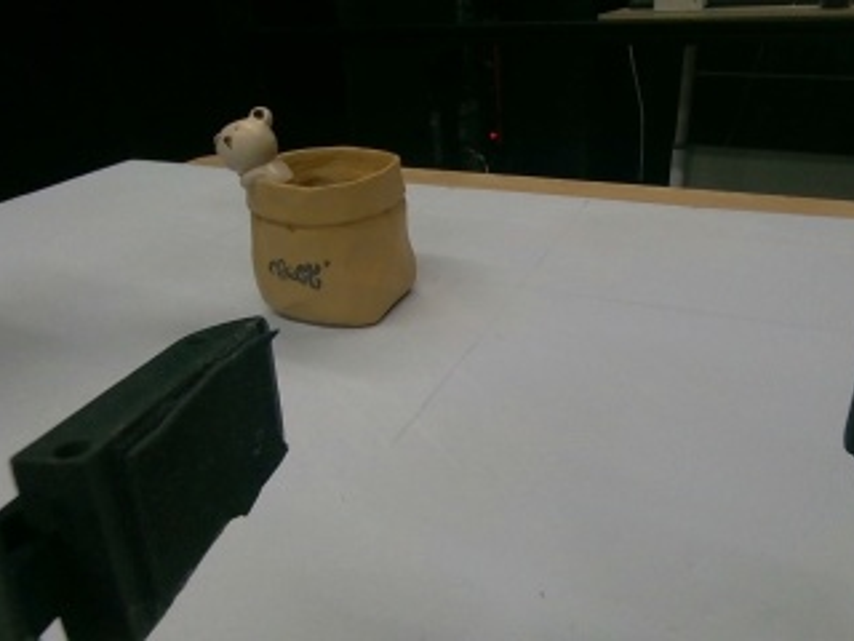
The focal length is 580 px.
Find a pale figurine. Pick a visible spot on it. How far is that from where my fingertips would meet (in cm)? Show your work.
Where the fingertips would meet: pixel (559, 353), depth: about 11.2 cm
Pale figurine: pixel (246, 140), depth: about 26.6 cm
Forward = object depth - fingertip depth = 26.6 - 11.2 = 15.4 cm
Right of the fingertips: about -13.2 cm
Down from the fingertips: about -8.9 cm
Distance = sqrt(forward^2 + right^2 + down^2) = sqrt(15.4^2 + (-13.2)^2 + (-8.9)^2) = 22.1 cm
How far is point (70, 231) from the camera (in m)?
0.449
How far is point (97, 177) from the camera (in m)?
0.571
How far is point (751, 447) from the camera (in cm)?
21.5
